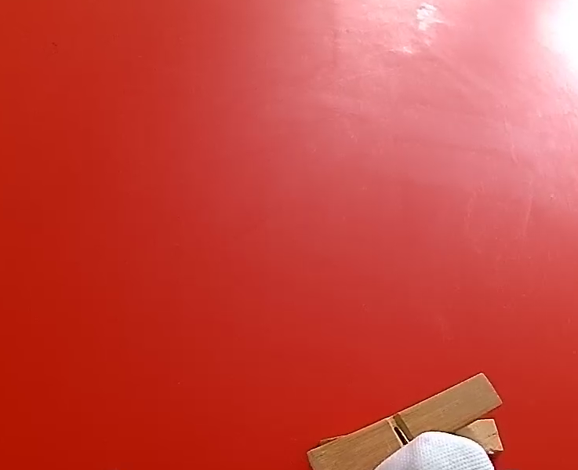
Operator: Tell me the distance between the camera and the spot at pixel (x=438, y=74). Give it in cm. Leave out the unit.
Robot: 23.7
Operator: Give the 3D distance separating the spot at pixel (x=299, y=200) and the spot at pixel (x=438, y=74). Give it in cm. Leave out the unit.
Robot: 12.3
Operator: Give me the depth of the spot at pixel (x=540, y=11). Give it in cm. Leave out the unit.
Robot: 34.6
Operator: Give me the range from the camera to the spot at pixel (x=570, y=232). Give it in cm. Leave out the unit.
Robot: 19.8
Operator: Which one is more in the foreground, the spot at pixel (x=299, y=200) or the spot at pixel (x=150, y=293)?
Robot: spot at pixel (x=150, y=293)
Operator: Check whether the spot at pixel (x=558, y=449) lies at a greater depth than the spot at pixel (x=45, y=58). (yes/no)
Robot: No
